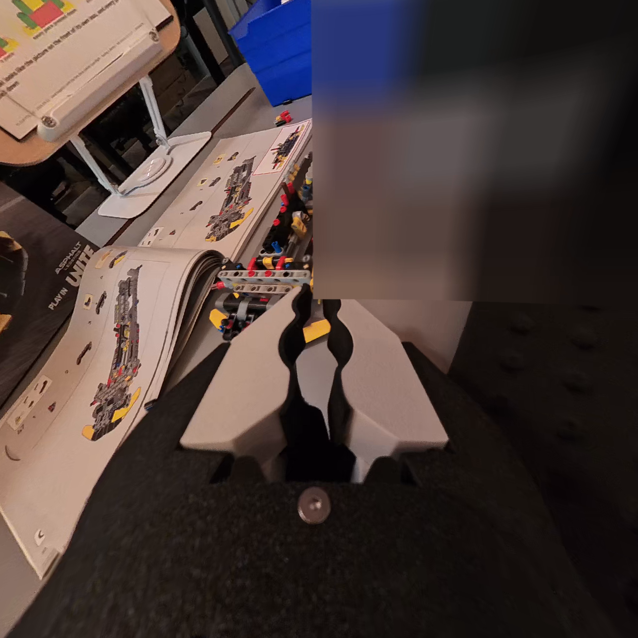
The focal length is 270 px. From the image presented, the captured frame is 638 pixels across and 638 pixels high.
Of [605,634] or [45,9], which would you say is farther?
[45,9]

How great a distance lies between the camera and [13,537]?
0.682 feet

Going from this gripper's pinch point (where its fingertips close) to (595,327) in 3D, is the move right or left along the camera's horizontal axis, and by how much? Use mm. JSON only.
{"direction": "right", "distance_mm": 129}

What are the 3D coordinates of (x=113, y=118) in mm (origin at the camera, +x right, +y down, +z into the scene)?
(-1449, -1412, 1885)

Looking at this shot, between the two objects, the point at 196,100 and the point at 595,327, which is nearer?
the point at 595,327

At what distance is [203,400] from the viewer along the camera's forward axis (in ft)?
0.244

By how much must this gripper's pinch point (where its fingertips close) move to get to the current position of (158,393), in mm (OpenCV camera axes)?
(-132, 76, 68)

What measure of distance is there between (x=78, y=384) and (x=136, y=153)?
2.827m

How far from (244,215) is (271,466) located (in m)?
0.262

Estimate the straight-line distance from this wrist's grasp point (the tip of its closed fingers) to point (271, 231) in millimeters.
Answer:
99

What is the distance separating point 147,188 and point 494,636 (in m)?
0.605

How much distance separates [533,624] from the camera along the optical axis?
0.123ft

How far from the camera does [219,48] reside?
10.736 feet

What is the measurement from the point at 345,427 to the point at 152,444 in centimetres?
4.7

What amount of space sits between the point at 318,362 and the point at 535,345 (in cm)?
12.3

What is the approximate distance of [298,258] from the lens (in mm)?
227

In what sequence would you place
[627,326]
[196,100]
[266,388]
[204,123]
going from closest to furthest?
[266,388] → [627,326] → [204,123] → [196,100]

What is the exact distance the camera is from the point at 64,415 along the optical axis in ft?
0.836

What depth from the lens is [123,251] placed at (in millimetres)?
306

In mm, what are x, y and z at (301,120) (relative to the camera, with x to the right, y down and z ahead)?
(-25, -293, 396)

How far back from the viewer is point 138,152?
2.280 metres

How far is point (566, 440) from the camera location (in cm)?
10.9

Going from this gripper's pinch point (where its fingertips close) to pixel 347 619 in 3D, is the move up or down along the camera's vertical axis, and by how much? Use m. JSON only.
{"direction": "down", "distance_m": 0.057}

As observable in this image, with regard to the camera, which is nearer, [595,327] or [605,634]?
[605,634]

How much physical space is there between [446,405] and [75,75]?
0.537m

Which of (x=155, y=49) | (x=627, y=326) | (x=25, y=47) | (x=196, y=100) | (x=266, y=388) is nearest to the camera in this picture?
(x=266, y=388)

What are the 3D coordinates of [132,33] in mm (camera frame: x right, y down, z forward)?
(-253, -388, 363)
